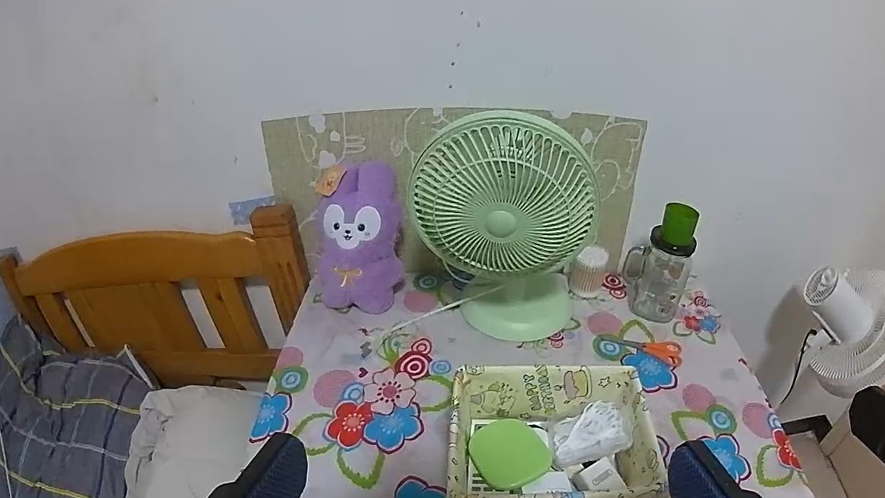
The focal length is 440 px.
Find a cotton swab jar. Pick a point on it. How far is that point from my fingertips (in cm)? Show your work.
Where the fingertips would meet: pixel (484, 425), depth ≈ 13.1 cm
Cotton swab jar: pixel (590, 274), depth ≈ 67.7 cm
Forward = object depth − fingertip depth = 67.7 − 13.1 = 54.6 cm
Right of the fingertips ≈ 16.8 cm
Down from the fingertips ≈ -9.4 cm
Distance = √(forward² + right² + down²) = √(54.6² + 16.8² + (-9.4)²) = 57.9 cm
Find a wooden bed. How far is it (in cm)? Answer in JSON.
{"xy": [146, 299], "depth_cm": 70.6}
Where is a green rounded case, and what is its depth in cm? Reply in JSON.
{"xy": [508, 453], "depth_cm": 42.9}
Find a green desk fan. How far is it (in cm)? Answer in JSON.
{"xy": [505, 221], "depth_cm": 45.4}
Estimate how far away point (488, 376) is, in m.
0.45
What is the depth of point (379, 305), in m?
0.66
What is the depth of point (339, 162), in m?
0.62
